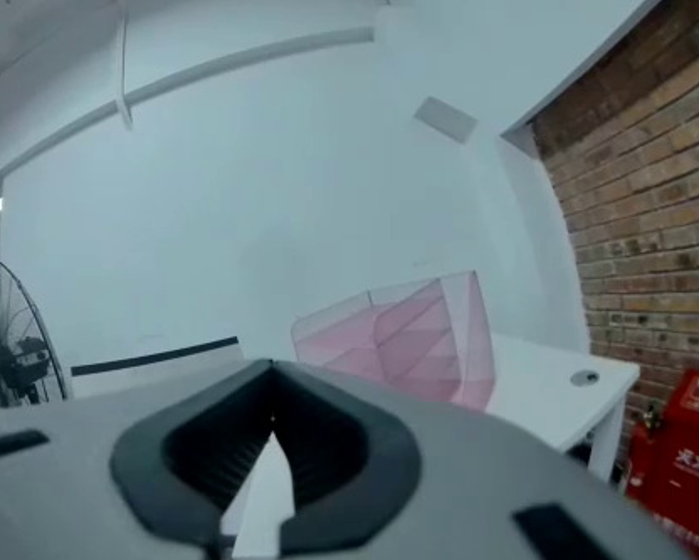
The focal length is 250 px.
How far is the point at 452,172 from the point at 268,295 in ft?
2.766

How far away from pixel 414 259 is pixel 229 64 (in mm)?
1126

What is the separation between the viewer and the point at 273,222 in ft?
2.734

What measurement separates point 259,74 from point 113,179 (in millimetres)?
786

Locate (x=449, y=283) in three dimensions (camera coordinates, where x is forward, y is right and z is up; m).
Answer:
(0.621, 0.240, -0.011)

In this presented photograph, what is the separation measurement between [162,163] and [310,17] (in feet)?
3.160

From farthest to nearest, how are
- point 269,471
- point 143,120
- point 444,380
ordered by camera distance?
point 143,120, point 444,380, point 269,471

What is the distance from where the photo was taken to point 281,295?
841 mm

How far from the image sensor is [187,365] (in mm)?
235

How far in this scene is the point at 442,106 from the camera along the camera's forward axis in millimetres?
813

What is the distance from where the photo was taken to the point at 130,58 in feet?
2.049

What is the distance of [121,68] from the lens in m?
0.611

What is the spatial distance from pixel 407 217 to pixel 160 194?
0.942 metres

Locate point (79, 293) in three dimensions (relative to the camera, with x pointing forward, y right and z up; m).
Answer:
(0.688, -1.089, -0.106)

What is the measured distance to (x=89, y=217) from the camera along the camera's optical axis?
2.249ft

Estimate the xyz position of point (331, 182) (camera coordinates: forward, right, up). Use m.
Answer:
(0.869, -0.054, 0.347)

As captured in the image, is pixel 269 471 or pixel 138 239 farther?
pixel 138 239

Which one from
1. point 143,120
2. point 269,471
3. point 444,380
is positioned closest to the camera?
point 269,471

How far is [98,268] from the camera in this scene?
704 millimetres

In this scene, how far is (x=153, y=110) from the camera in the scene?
72.5cm

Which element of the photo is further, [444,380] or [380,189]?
[380,189]

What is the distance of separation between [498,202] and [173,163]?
1259 mm

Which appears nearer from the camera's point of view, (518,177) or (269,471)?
(269,471)
